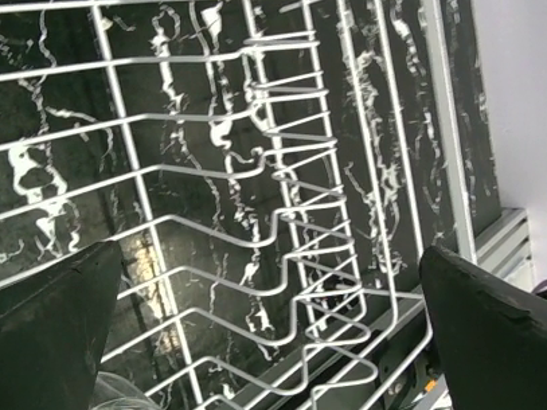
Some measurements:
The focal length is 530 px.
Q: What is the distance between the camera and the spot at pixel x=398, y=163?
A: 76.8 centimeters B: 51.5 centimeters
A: B
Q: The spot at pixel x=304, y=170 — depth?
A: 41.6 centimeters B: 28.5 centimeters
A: A
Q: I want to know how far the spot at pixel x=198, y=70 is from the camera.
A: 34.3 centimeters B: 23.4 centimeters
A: A
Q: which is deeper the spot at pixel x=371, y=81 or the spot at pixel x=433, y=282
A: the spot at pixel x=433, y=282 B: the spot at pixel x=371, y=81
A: B
